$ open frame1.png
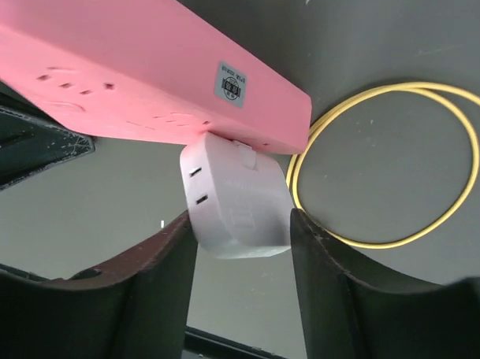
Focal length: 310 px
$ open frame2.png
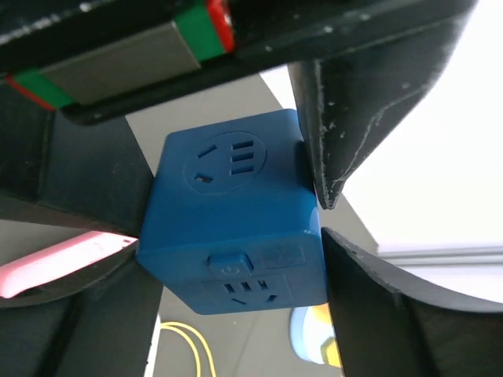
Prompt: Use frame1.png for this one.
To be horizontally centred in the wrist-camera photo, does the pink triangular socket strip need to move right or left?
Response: Right.

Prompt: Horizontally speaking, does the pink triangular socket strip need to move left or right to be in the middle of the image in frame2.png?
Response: Right.

